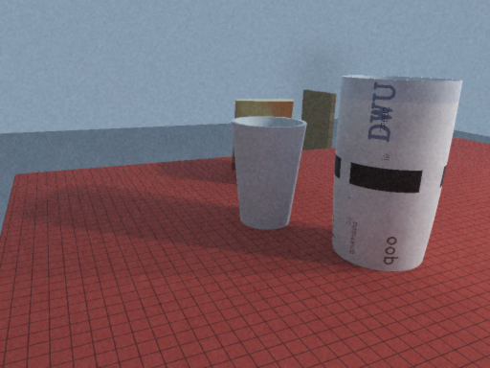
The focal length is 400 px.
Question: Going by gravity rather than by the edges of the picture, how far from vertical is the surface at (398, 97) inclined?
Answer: About 0°

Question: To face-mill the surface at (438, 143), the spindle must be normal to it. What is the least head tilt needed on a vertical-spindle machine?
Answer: About 89°

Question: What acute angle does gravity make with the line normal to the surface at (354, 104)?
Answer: About 90°

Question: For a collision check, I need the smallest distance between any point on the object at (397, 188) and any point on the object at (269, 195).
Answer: About 3.3 cm

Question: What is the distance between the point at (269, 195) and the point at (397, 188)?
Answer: About 11.4 cm

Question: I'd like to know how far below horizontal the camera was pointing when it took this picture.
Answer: About 17°

